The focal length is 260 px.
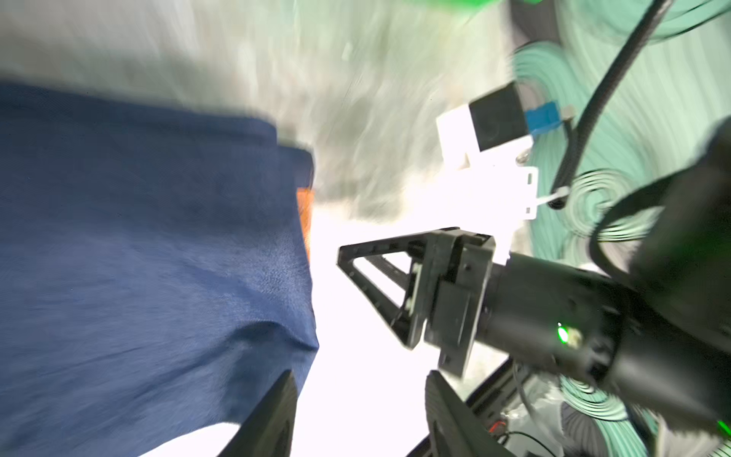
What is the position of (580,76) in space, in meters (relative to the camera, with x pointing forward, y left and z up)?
(0.415, -0.358, 0.240)

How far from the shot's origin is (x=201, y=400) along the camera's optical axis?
187 mm

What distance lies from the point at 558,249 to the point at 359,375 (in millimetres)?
447

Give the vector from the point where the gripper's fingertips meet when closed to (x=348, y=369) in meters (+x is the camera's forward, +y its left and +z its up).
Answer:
(0.187, 0.012, -0.087)

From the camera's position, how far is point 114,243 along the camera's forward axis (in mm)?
170

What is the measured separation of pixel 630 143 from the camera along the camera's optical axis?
0.393 meters

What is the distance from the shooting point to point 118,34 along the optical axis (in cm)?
17.8

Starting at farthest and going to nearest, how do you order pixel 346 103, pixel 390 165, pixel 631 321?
1. pixel 390 165
2. pixel 346 103
3. pixel 631 321

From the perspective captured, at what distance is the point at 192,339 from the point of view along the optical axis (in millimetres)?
191

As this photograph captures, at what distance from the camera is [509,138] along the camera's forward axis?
0.139m

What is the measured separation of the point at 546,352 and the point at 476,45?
1.342 feet

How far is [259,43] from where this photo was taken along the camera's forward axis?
225 mm

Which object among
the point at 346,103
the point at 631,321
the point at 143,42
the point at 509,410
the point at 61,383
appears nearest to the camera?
the point at 631,321

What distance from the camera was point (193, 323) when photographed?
0.192 m

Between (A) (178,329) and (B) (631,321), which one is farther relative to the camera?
(A) (178,329)

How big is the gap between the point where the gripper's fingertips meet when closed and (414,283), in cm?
7.0

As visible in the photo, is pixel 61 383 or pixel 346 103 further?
pixel 346 103

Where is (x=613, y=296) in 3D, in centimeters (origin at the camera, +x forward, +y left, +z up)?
(12.1, -12.0, -2.7)

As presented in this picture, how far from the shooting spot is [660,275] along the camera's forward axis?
0.099 meters

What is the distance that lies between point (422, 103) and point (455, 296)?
10.77 inches

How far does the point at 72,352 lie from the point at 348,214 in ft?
0.733

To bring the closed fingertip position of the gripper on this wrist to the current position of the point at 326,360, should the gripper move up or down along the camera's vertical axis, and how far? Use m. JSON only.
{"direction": "down", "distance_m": 0.072}

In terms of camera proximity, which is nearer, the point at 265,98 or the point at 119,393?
the point at 119,393

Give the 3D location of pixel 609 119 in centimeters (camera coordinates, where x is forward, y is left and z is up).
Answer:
(40.3, -39.3, 17.1)

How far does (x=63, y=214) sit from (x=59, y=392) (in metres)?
0.105

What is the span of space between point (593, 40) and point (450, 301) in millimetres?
516

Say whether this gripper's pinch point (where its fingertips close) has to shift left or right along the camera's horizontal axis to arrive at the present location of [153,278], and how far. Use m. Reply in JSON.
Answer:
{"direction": "left", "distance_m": 0.144}
